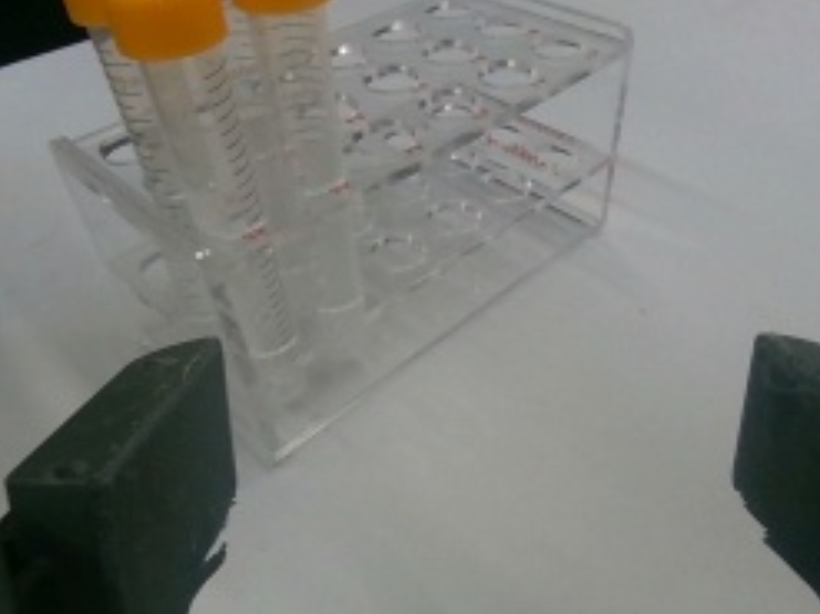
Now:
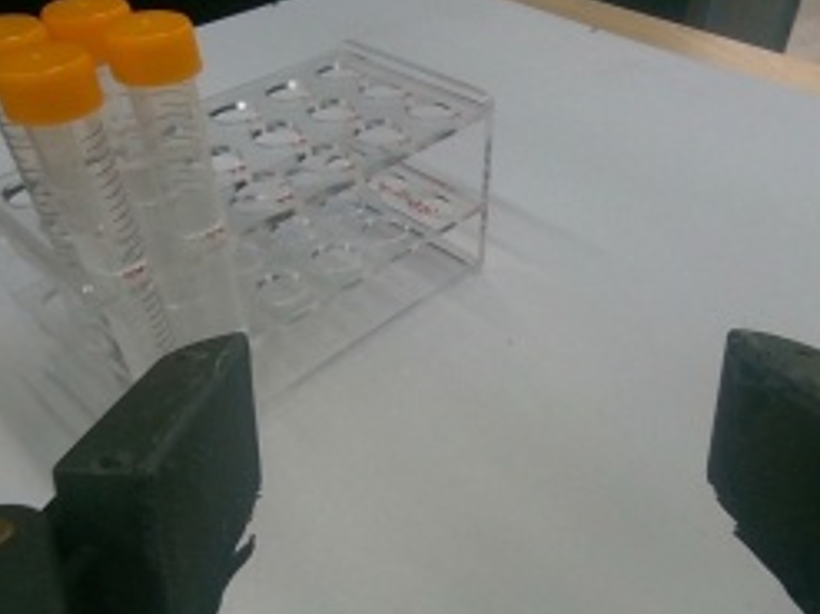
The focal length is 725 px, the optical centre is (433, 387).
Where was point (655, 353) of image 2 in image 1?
[811, 324]
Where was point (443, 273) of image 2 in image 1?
[563, 236]
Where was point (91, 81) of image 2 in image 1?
[215, 7]
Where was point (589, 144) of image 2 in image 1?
[708, 92]
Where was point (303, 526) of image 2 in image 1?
[431, 518]
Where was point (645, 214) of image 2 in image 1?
[781, 167]
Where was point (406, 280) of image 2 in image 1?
[521, 244]
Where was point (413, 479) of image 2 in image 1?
[549, 466]
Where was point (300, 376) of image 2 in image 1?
[413, 350]
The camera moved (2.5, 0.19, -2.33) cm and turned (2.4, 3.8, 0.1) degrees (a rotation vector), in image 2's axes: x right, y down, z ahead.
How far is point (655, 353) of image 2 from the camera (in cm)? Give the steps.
Match in image 1: (811, 324)
Lens distortion: small
Without the rotation = (811, 324) rotated by (-2.4, -3.8, -0.1) degrees = (751, 355)
Shift in x = 751 - 655 = 96 px
Pixels from centre = 751 - 433 = 318 px
Depth = (focal length · move right - pixels from centre · move ahead) / shift = (725 · 2.5 - 318 · (-2.33)) / 96 = (1812.5 - (-740.94)) / 96 = 2553.44 / 96 = 26.6 cm
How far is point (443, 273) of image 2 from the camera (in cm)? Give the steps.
Match in image 1: (563, 236)
Lens distortion: small
Without the rotation = (563, 236) rotated by (-2.4, -3.8, -0.1) degrees = (513, 269)
Shift in x = 513 - 443 = 70 px
Pixels from centre = 513 - 433 = 80 px
Depth = (focal length · move right - pixels from centre · move ahead) / shift = (725 · 2.5 - 80 · (-2.33)) / 70 = (1812.5 - (-186.4)) / 70 = 1998.9 / 70 = 28.6 cm
